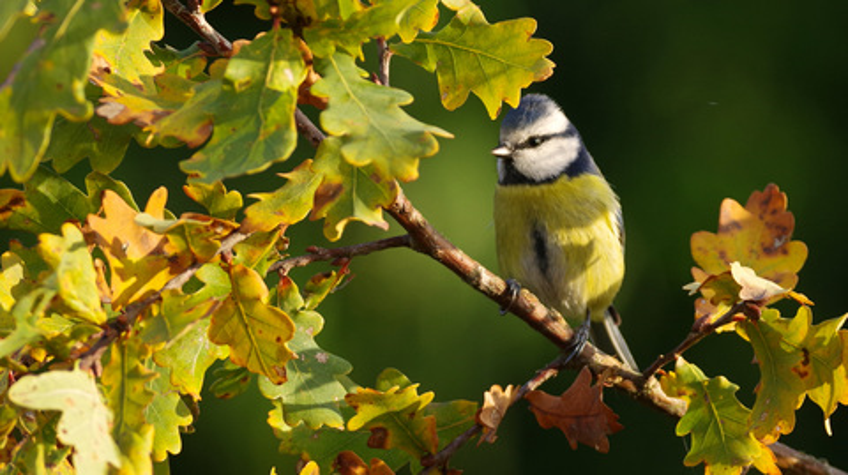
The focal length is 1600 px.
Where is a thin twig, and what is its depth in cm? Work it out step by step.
Pixel: (143, 306)
Opposite edges: (80, 361), (239, 232)
Apparent size = √((239 - 80)² + (361 - 232)²) = 205 px
Real size ≈ 6.7 cm
Depth = focal length · real size / apparent size = 1600 · 6.7 / 205 = 52.3 cm
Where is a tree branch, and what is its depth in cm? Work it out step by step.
Pixel: (477, 426)
Opposite edges: (421, 472), (569, 355)
Apparent size = √((569 - 421)² + (472 - 355)²) = 189 px
Real size ≈ 8.0 cm
Depth = focal length · real size / apparent size = 1600 · 8.0 / 189 = 67.7 cm
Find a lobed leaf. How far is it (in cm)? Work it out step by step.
Pixel: (308, 369)
Opposite edges: (288, 278), (317, 428)
Apparent size = √((317 - 288)² + (428 - 278)²) = 153 px
Real size ≈ 5.7 cm
Depth = focal length · real size / apparent size = 1600 · 5.7 / 153 = 59.6 cm
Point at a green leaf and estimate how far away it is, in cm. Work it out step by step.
Pixel: (251, 110)
Opposite edges: (214, 180), (290, 30)
Apparent size = √((290 - 214)² + (180 - 30)²) = 168 px
Real size ≈ 5.5 cm
Depth = focal length · real size / apparent size = 1600 · 5.5 / 168 = 52.4 cm
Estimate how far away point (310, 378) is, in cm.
59.9
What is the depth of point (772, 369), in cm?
62.2
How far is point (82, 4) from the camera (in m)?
0.497
